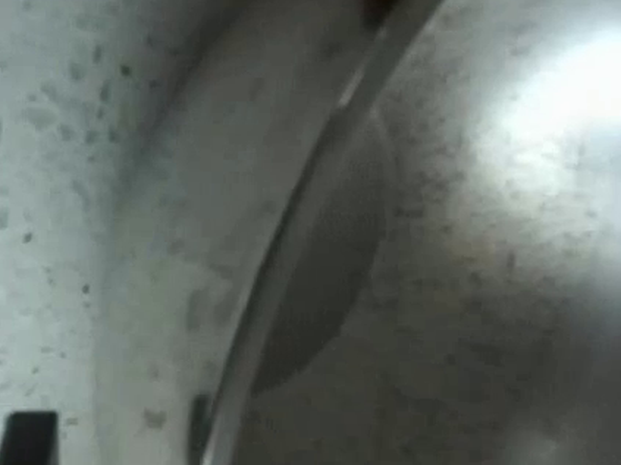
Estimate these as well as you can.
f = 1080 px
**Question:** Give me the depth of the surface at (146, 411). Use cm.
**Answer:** 17.4 centimetres

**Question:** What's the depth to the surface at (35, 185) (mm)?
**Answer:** 194 millimetres

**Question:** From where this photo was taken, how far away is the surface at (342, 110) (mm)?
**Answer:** 149 millimetres

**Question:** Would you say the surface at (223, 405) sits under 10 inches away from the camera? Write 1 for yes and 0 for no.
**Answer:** 1

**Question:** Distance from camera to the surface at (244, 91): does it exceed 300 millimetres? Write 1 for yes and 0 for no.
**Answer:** 0

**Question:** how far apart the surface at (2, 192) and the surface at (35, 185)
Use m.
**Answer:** 0.007 metres

